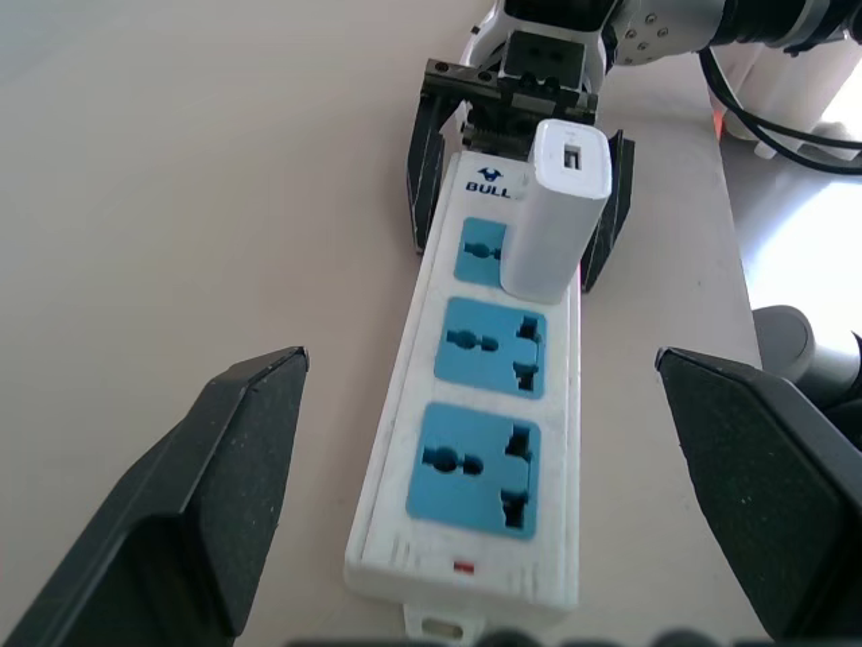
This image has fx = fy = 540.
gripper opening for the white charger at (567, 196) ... 2 cm
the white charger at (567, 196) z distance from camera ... 14 cm
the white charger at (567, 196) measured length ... 6 cm
